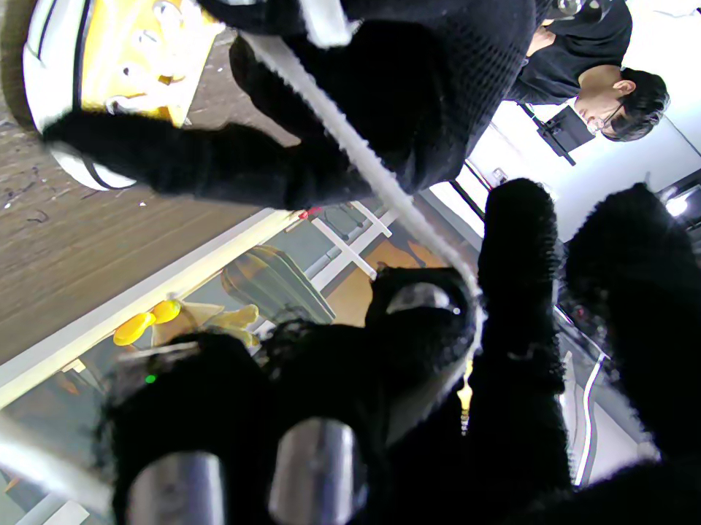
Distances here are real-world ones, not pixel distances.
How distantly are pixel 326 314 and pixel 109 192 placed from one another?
38.7 cm

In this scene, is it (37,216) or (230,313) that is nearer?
(37,216)

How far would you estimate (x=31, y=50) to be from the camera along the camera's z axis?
18.3cm

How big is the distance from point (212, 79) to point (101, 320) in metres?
0.322

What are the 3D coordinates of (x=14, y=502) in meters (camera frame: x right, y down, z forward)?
(-0.315, 0.225, 0.376)

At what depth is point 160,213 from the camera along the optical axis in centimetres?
42.3

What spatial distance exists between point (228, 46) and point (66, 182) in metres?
0.149

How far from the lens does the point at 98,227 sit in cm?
35.3

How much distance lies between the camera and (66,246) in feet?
1.107

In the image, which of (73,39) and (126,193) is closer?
(73,39)

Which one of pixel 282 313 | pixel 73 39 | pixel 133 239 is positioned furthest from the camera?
pixel 282 313

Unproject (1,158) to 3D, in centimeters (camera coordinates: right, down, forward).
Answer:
(-19.4, -5.8, 22.8)

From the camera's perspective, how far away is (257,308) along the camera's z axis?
592 millimetres

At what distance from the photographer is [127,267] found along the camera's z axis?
0.459 metres

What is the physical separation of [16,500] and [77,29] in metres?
0.431

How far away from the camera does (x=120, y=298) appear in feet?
1.622

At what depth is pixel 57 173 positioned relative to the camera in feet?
0.885
